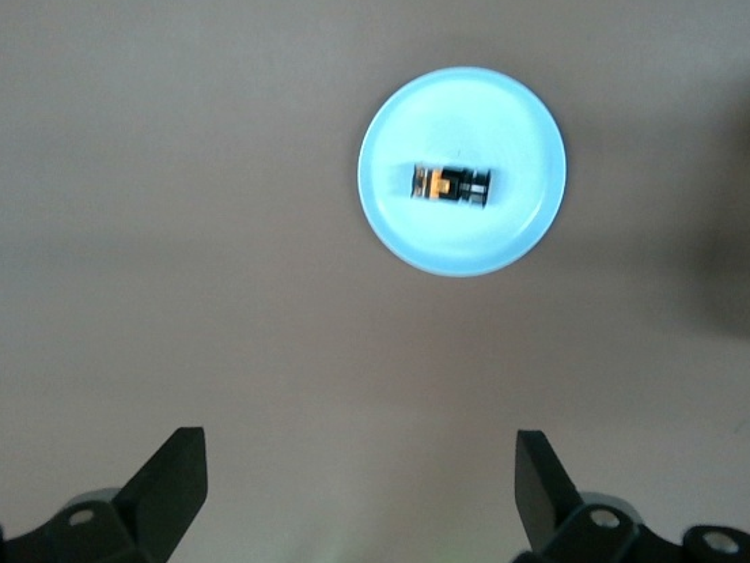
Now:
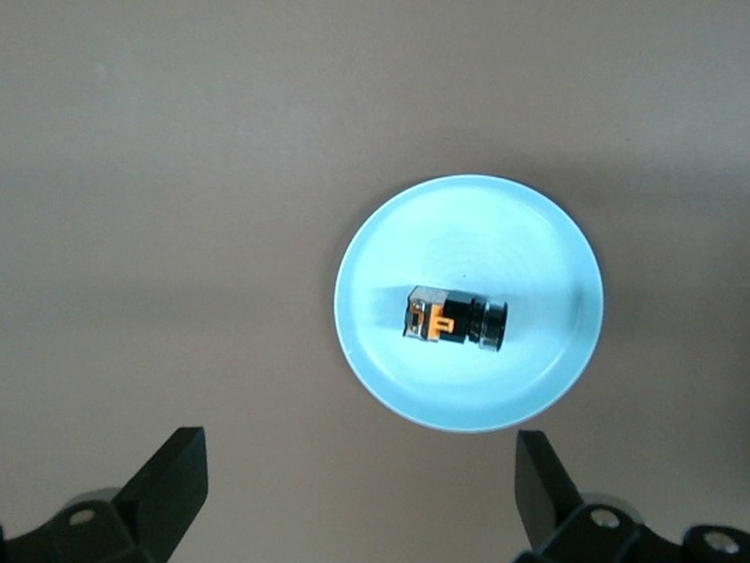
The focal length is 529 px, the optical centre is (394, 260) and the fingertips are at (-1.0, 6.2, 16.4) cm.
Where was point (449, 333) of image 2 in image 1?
[446, 193]
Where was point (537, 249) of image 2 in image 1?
[516, 129]
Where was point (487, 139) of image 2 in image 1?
[477, 40]
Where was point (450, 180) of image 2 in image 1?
[448, 73]
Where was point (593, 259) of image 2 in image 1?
[557, 134]
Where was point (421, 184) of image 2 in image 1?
[425, 77]
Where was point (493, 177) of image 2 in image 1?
[482, 70]
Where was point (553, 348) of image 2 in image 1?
[528, 209]
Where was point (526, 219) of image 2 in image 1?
[507, 105]
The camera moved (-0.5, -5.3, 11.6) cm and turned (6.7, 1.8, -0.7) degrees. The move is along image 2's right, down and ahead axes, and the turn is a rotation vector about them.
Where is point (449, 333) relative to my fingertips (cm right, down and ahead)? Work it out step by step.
In image 1: (446, 193)
Lens distortion: small
With the camera's turn undone = (446, 193) rotated by (-6.7, -1.8, 0.7) degrees = (429, 256)
Parallax in y = 256 - 333 = -77 px
Pixels from centre = 256 - 260 = -4 px
Depth = (focal length × move down - pixels from centre × move ahead) / parallax = (529 × (-5.3) - (-4) × 11.6) / (-77) = (-2803.7 - (-46.4)) / (-77) = -2757.3 / (-77) = 35.8 cm
Right of the camera = (x - centre x) × depth / focal length = (449 - 394) × 35.8 / 529 = 3.7 cm
Down from the camera = (y - centre y) × depth / focal length = (333 - 260) × 35.8 / 529 = 4.9 cm
From the fingertips = (right, down, depth) - fingertips = (3.7, 4.9, 35.8) - (-1.0, 6.2, 16.4) = (4.7, -1.3, 19.4) cm
Would the fingertips close on that exact spot? no
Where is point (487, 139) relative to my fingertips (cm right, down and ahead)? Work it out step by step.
In image 1: (477, 40)
Lens distortion: small
With the camera's turn undone = (477, 40) rotated by (-6.7, -1.8, 0.7) degrees = (459, 111)
Parallax in x = 459 - 487 = -28 px
Pixels from centre = 459 - 394 = 65 px
Depth = (focal length × move right - pixels from centre × move ahead) / parallax = (529 × (-0.5) - 65 × 11.6) / (-28) = (-264.5 - 754) / (-28) = -1018.5 / (-28) = 36.4 cm
Right of the camera = (x - centre x) × depth / focal length = (487 - 394) × 36.4 / 529 = 6.4 cm
Down from the camera = (y - centre y) × depth / focal length = (139 - 260) × 36.4 / 529 = -8.3 cm
From the fingertips = (right, down, depth) - fingertips = (6.4, -8.3, 36.4) - (-1.0, 6.2, 16.4) = (7.4, -14.5, 20.0) cm
Would the fingertips close on that exact spot? no
